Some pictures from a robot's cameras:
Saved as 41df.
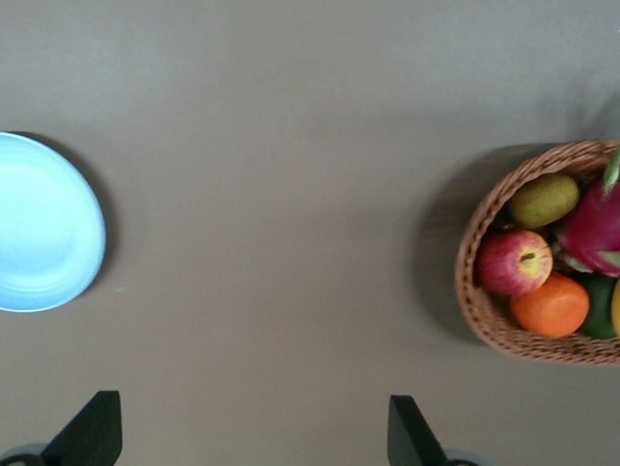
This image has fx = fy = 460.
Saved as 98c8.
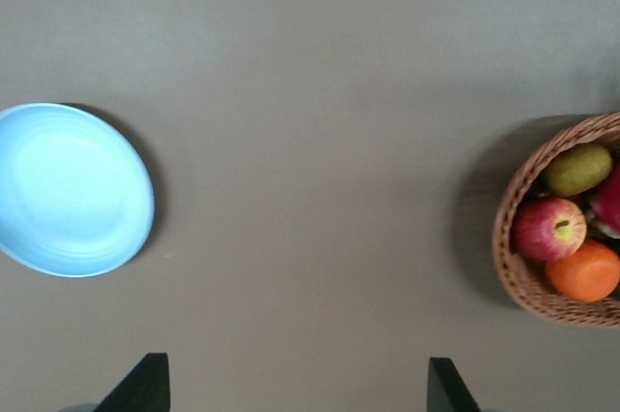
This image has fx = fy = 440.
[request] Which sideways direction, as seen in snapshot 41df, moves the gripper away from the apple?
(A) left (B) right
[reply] (A) left
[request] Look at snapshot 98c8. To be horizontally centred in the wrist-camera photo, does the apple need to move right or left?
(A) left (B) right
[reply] (A) left
